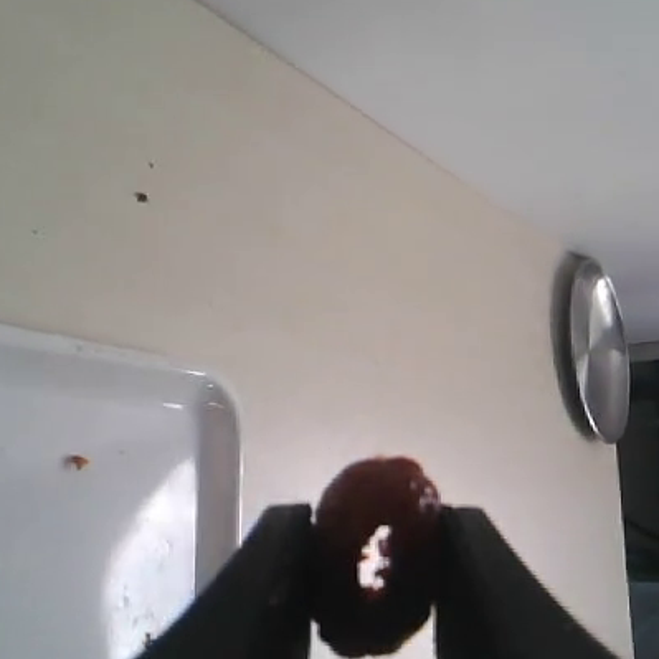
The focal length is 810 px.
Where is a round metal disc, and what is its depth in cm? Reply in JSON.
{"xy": [597, 334], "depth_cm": 89.3}
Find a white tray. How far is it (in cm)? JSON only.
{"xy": [14, 573], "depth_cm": 27.8}
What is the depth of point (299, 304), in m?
0.437
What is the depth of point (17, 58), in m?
0.303
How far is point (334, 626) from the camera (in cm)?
11.0
